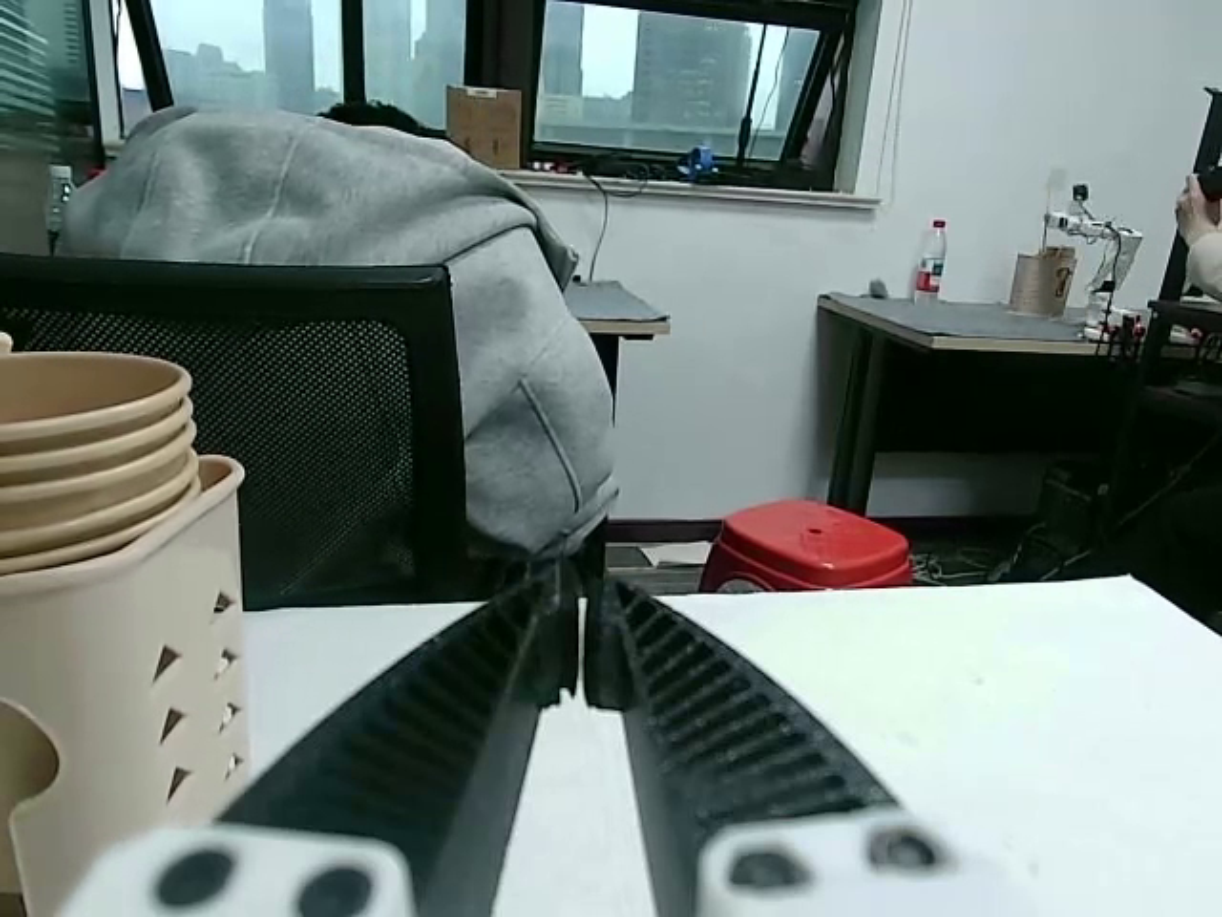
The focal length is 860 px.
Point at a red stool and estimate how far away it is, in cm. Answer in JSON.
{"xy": [812, 543], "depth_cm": 105.8}
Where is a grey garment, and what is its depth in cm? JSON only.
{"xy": [344, 249], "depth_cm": 57.7}
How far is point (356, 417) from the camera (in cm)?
50.2
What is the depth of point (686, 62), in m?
1.550
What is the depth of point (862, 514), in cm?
147.0
